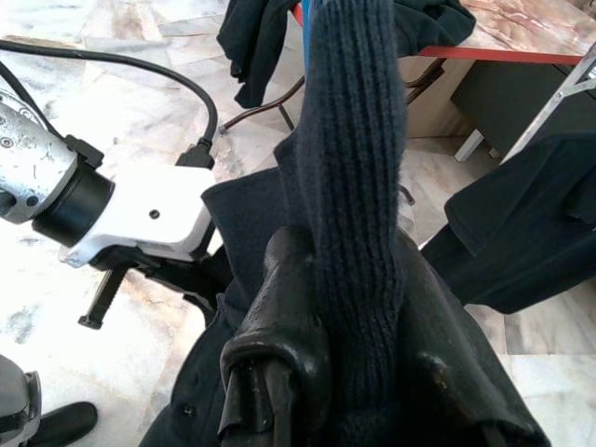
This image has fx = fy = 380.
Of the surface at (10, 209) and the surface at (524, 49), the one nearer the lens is the surface at (10, 209).
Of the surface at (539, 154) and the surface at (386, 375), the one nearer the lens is the surface at (386, 375).
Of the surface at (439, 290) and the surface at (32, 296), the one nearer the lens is the surface at (439, 290).
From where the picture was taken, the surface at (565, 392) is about 105.3 cm away.
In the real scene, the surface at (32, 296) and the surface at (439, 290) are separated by 101.8 cm, point to point.
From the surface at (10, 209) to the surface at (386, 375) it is 23.5 cm.
